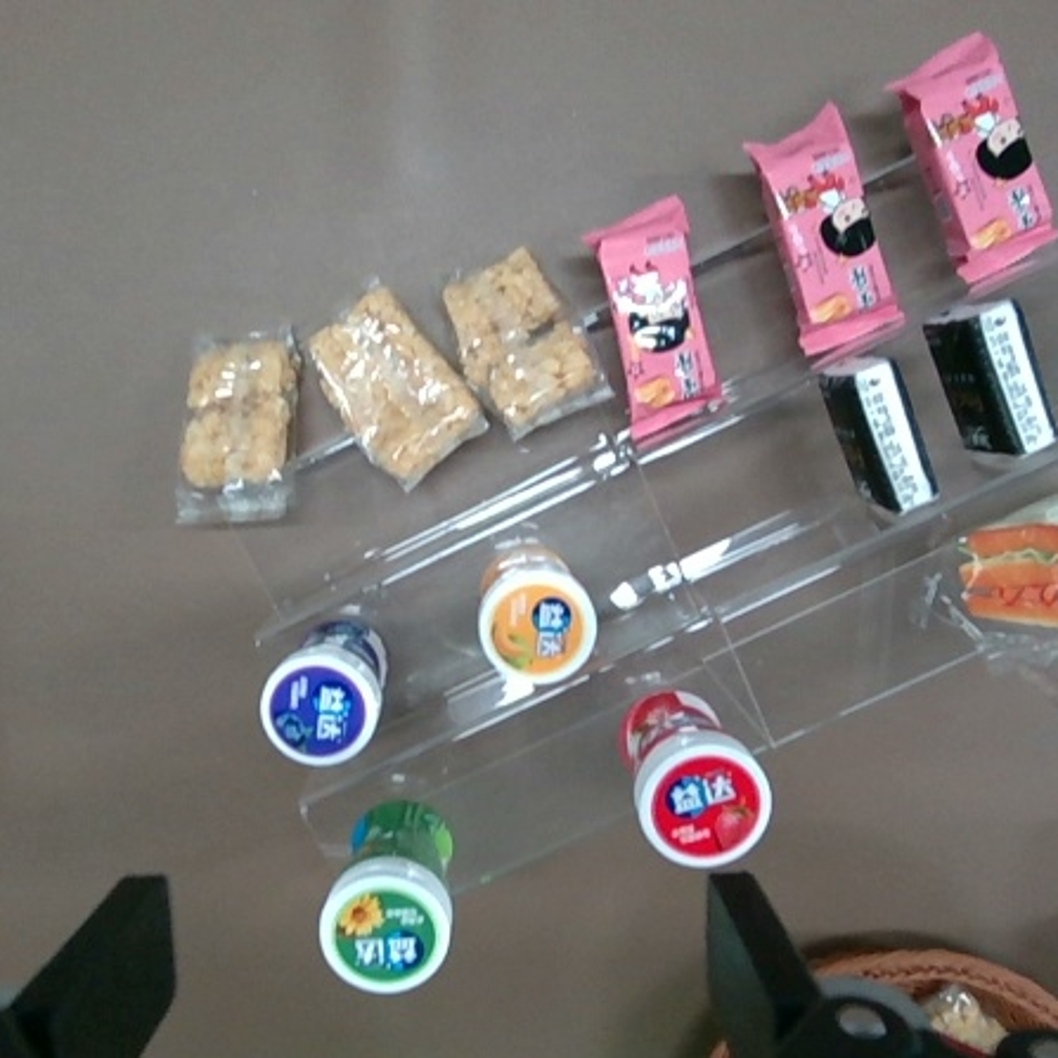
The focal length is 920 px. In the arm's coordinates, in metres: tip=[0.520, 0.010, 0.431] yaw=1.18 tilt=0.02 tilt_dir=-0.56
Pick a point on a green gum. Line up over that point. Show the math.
Green gum: pixel (389, 900)
Spot straight below the gripper: (489, 597)
Offset right in the image ≈ -0.042 m
Offset up in the image ≈ -0.116 m
Image right, in the arm's axes = (cos(yaw), sin(yaw)) = (cos(1.18), sin(1.18)) = (0.381, 0.925)
Image up, in the arm's axes = (-sin(yaw), cos(yaw)) = (-0.925, 0.381)
Move = offset right · image right + offset up · image up = -0.042 · (0.381, 0.925) + (-0.116) · (-0.925, 0.381) = (0.091, -0.083) m
Goal = tip + move = (0.520, 0.010) + (0.091, -0.083) = (0.611, -0.073) m
Distance to move = √(0.091² + (-0.083)²) = 0.123 m
Lined up to begin with (within 0.02 m)? 0.123 ≥ 0.02, so no
